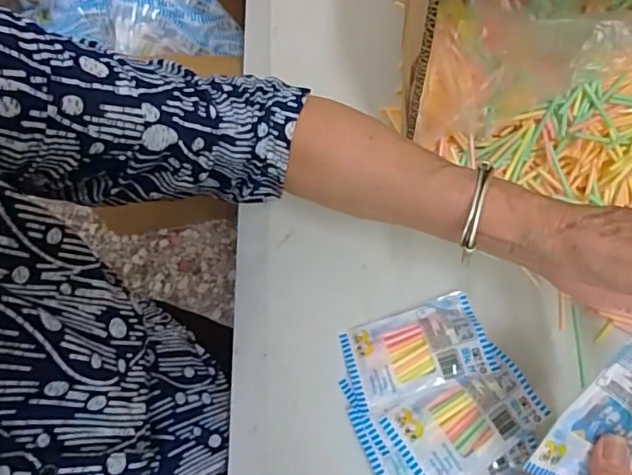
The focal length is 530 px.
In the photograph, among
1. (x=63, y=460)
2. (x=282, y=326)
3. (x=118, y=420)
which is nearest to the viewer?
(x=63, y=460)

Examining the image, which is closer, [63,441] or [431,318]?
[63,441]

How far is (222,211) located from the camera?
116.2 cm

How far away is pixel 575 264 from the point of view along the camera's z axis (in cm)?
26.2

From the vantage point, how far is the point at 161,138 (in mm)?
290

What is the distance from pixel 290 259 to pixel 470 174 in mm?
190

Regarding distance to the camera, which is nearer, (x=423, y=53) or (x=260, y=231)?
(x=423, y=53)

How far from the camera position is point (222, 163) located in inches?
13.25

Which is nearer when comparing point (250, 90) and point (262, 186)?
point (250, 90)

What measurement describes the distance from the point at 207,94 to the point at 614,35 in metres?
0.267

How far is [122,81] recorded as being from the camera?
10.90 inches

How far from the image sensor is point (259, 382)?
0.406 m

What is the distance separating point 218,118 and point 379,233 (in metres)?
0.181

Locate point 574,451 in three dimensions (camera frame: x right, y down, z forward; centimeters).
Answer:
(14.9, 12.2, 30.0)

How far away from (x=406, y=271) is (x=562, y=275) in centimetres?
16.0

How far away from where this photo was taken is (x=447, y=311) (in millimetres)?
411

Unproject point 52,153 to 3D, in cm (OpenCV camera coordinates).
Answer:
(-12.5, -4.1, 26.6)

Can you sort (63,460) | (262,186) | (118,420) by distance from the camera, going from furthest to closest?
(262,186), (118,420), (63,460)

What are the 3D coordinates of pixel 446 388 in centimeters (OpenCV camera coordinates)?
(9.3, 10.7, 37.8)

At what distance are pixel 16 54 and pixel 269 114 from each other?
143 mm

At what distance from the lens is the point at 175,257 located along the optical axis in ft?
3.695

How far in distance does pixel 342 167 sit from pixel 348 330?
14.5cm

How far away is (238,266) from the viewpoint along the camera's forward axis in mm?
443
